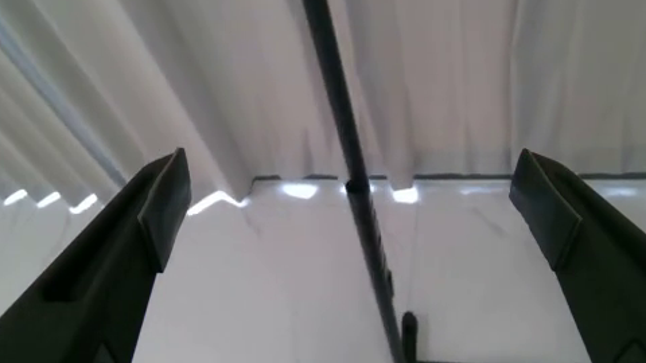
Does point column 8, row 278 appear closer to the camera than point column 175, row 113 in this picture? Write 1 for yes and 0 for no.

0

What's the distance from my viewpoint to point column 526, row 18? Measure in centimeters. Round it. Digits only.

108

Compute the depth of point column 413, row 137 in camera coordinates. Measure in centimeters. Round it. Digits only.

142

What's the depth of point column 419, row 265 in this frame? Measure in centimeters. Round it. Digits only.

129

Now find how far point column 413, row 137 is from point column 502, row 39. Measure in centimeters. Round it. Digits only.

40

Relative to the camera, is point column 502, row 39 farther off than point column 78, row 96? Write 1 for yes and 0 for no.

0

